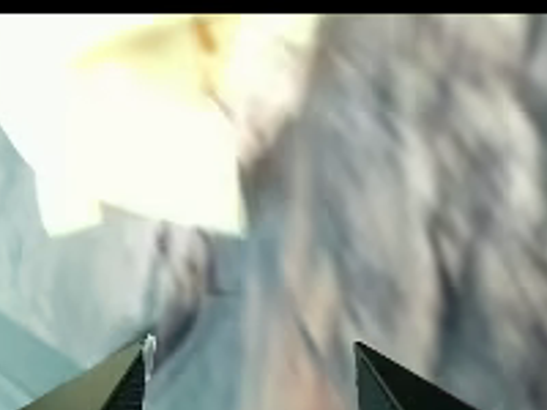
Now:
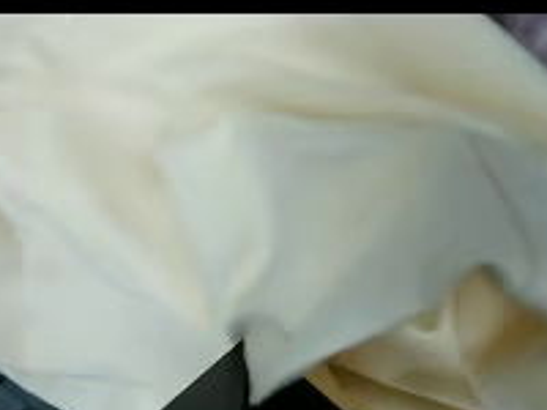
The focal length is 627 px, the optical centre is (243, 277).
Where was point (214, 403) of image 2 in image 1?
on the gripper
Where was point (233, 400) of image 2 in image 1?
on the gripper
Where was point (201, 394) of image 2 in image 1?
on the gripper
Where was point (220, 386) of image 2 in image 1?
on the gripper
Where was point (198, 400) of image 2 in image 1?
on the gripper
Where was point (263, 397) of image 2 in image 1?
on the gripper
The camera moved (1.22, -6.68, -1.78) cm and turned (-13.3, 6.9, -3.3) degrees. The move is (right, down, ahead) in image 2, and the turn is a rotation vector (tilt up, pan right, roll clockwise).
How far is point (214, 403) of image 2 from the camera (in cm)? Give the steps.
Match in image 1: it moves with the camera, so can't triangulate
Estimated depth ~ 15.0 cm
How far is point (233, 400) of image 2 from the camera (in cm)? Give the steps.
Match in image 1: it moves with the camera, so can't triangulate
Estimated depth ~ 15.5 cm
